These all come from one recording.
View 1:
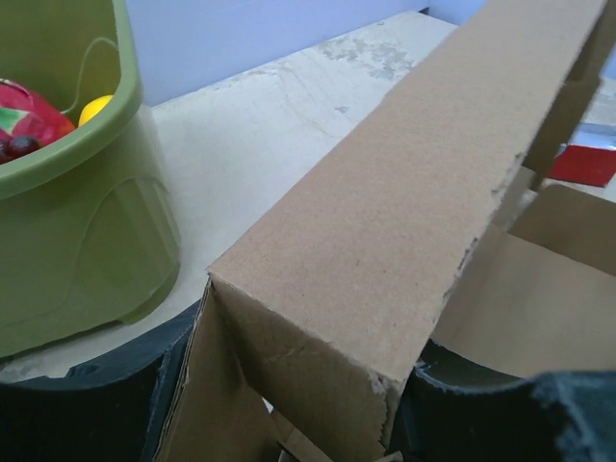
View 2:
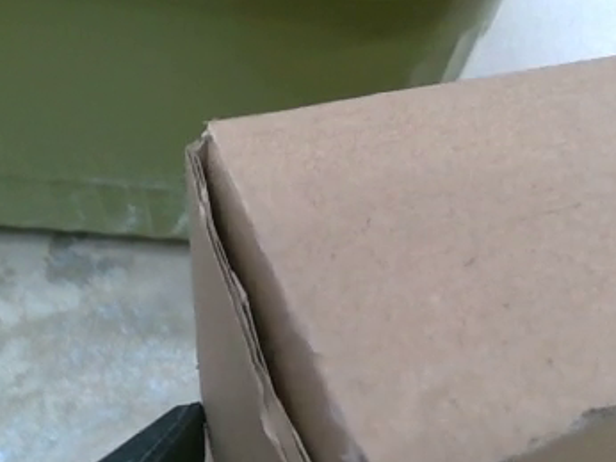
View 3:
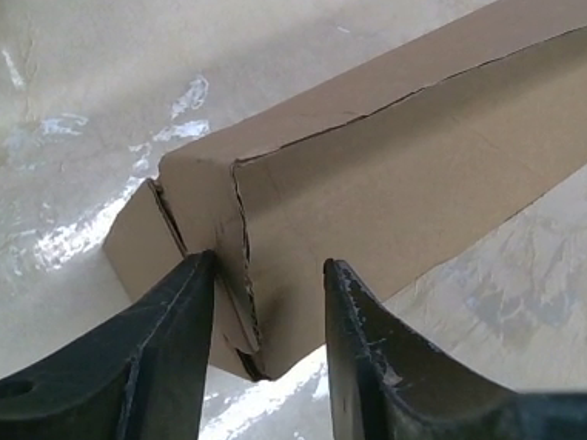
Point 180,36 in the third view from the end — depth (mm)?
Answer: approx. 483 millimeters
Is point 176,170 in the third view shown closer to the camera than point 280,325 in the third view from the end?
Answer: no
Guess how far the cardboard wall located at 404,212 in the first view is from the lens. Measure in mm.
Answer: approx. 102 millimeters
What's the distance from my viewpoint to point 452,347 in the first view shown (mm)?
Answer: approx. 271 millimeters
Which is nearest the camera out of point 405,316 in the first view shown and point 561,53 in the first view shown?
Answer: point 405,316 in the first view shown
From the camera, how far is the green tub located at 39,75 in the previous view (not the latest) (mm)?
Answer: approx. 197 millimeters
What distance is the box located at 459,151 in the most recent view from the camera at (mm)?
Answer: approx. 194 millimeters
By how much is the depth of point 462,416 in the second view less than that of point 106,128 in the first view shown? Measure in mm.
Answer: 97 millimeters
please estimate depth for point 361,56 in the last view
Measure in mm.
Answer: approx. 401 millimeters
